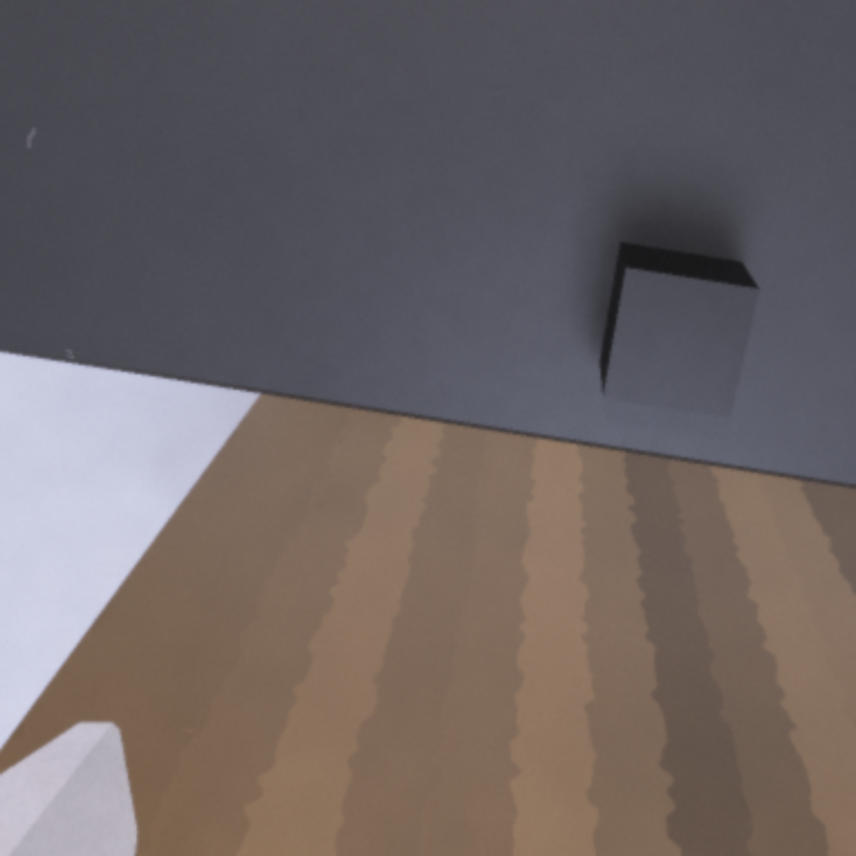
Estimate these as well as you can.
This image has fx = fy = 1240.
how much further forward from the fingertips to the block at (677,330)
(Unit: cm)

19.4 cm

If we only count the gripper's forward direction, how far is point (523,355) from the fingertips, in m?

0.227 m

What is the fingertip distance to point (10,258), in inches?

10.5 in

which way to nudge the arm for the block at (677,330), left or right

right

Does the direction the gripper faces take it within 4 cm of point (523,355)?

yes

